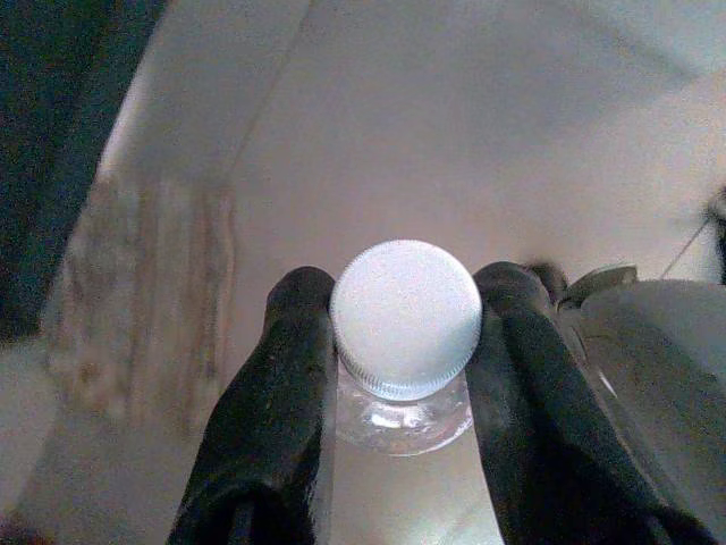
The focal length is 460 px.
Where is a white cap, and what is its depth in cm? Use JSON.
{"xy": [406, 301], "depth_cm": 8.5}
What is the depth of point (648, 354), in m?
0.20
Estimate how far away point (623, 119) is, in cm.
57.7
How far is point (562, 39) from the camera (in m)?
0.56
